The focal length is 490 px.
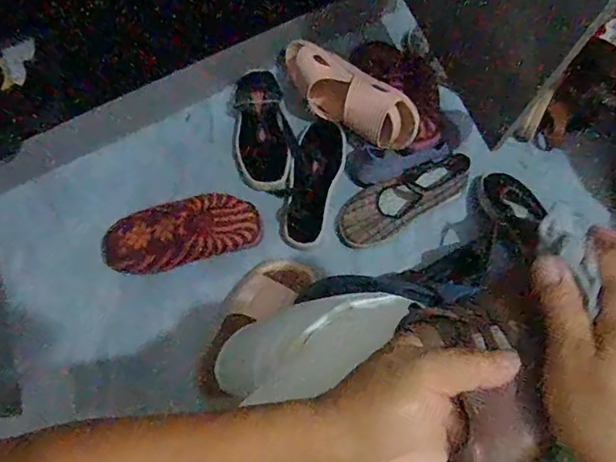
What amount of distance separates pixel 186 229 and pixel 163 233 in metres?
0.03

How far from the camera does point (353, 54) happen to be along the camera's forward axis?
2.966 feet

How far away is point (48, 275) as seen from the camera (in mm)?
749

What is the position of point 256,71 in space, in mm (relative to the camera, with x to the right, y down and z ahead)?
(-92, -286, 871)

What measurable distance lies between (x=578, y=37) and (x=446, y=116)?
0.715ft

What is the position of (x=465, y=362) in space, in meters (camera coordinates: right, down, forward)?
(0.080, 0.066, 0.244)

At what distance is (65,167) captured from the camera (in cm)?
79.5

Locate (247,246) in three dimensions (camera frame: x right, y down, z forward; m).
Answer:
(-0.094, 0.023, 0.754)

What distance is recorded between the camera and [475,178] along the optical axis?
816 mm

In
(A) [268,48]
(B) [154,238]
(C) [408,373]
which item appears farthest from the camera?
(A) [268,48]

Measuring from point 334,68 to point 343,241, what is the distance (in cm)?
28.2

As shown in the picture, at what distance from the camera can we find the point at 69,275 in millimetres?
755

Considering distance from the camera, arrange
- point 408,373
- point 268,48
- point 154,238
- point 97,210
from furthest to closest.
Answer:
point 268,48, point 97,210, point 154,238, point 408,373

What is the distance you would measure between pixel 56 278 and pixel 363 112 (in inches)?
21.28

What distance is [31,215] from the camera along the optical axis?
76.1cm

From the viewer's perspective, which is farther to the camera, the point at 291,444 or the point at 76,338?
the point at 76,338

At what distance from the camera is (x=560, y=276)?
25.7 cm

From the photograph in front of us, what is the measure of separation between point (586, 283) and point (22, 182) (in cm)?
78.4

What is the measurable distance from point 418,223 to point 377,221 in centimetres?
6.5

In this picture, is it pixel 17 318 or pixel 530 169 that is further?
pixel 530 169

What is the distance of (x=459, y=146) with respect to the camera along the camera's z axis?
78.5 centimetres

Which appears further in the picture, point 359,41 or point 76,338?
point 359,41

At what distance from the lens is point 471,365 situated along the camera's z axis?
0.802ft
